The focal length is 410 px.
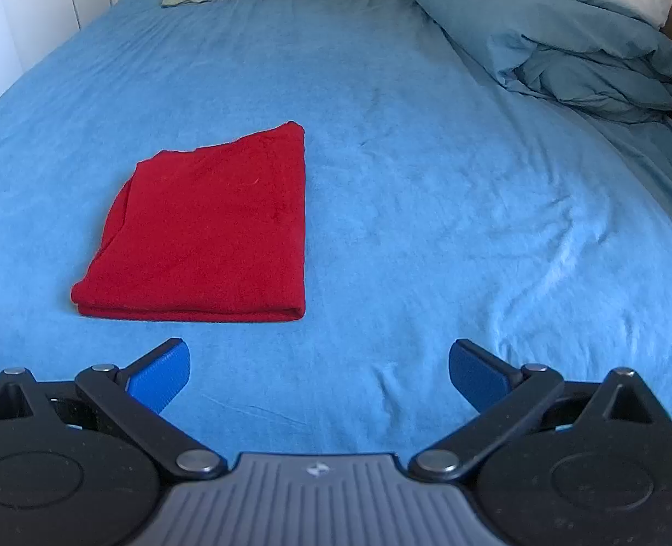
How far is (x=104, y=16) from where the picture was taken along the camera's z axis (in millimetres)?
1104

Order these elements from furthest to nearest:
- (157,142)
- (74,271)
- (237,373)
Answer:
(157,142), (74,271), (237,373)

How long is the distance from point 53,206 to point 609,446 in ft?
1.96

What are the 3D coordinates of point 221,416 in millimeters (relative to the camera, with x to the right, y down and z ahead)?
(-86, 110, 287)

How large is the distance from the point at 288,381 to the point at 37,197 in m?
0.46

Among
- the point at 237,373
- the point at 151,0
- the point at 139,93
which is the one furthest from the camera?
the point at 151,0

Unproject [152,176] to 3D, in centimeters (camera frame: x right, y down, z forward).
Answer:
(-23.2, -12.2, 46.8)

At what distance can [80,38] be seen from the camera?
0.97 m

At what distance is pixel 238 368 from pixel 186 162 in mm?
303

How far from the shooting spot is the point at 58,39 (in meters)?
1.15

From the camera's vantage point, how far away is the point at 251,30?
2.927 feet

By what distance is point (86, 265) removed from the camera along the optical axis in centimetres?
38.4

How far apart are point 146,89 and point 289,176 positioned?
459 millimetres

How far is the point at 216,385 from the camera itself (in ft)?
1.01

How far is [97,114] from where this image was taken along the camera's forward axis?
623 mm

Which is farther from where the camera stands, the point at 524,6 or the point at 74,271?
the point at 524,6

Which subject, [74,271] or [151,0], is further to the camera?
[151,0]

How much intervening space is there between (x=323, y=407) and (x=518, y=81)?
630mm

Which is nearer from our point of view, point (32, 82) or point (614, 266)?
point (614, 266)

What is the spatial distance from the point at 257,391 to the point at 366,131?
390mm

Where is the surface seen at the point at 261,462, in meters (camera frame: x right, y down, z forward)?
(-0.012, 0.031, 0.059)

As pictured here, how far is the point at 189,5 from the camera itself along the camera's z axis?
3.680 feet

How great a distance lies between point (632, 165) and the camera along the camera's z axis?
1.701 feet
